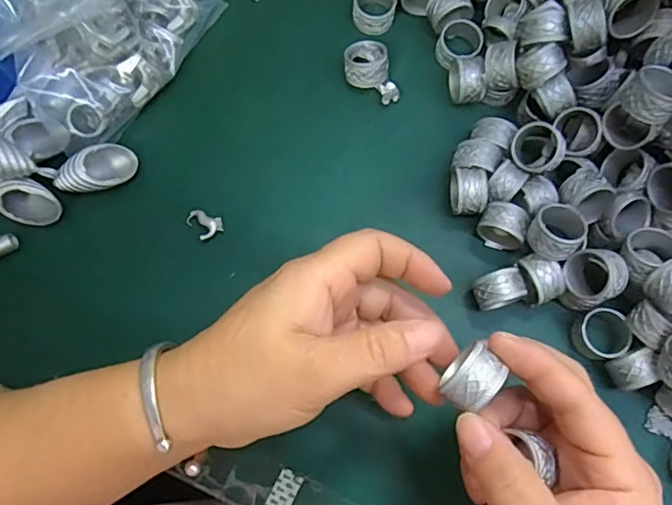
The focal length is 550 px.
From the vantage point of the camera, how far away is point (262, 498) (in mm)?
292

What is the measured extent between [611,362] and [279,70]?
0.871 feet

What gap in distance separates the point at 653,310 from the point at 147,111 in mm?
318

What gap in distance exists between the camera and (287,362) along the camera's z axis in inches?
7.93

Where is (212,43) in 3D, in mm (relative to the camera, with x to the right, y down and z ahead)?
(-82, -138, 362)

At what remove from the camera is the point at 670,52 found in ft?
0.955

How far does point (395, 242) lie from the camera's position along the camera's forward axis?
9.49 inches

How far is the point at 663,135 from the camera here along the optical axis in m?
0.300

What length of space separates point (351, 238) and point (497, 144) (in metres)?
0.135

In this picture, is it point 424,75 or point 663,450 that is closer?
point 663,450

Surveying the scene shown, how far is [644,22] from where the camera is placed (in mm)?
302

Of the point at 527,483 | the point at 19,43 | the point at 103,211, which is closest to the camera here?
the point at 527,483

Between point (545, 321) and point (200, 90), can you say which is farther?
point (200, 90)

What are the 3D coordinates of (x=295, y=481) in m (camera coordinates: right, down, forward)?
(-0.022, 0.123, 0.294)

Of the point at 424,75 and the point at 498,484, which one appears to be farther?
the point at 424,75

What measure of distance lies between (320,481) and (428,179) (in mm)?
188

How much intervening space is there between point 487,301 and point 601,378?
0.267ft

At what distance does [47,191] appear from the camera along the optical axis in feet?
1.066

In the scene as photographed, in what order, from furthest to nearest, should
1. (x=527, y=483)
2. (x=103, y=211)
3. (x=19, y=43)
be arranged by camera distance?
(x=103, y=211)
(x=19, y=43)
(x=527, y=483)

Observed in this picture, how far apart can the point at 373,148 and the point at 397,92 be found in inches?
1.59

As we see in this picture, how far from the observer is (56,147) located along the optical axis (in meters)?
0.335

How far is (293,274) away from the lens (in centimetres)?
22.1

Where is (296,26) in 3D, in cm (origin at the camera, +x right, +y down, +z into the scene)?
(-2.7, -15.2, 36.8)
